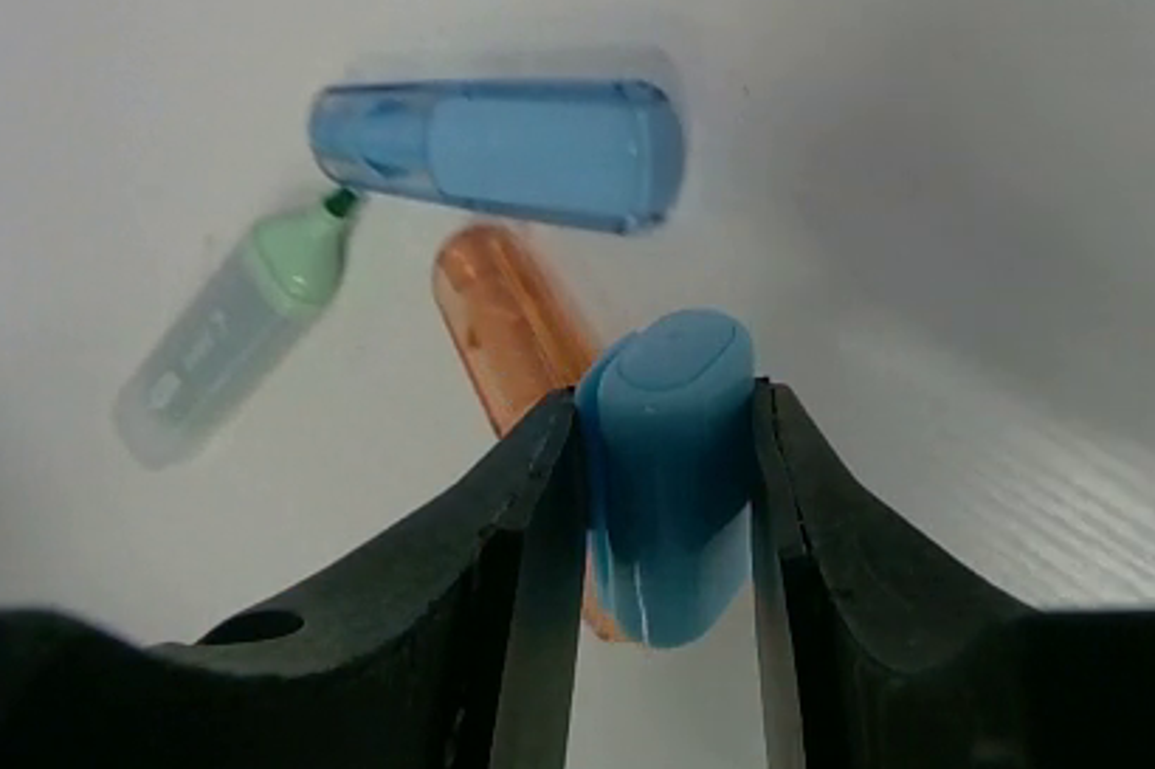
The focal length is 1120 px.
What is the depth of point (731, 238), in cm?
20.0
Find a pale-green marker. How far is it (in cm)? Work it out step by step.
Position in the image: (223, 333)
Edge pixels: (200, 291), (284, 357)
Apparent size = √((284 − 200)² + (357 − 291)²) = 107 px
Real size ≈ 2.4 cm
Depth = focal length × real size / apparent size = 1120 × 2.4 / 107 = 25.1 cm
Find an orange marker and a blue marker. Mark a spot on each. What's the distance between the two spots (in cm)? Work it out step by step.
Orange marker: at (502, 319), depth ≈ 21.5 cm
Blue marker: at (500, 150), depth ≈ 20.4 cm
Difference in the image plane ≈ 3.1 cm
Depth difference = 21.5 − 20.4 = 1.1 cm
Total distance = √(difference in the image plane² + depth difference²) = √(3.1² + 1.1²) = 3.3 cm
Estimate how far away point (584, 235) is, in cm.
21.5
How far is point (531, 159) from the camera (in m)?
0.201
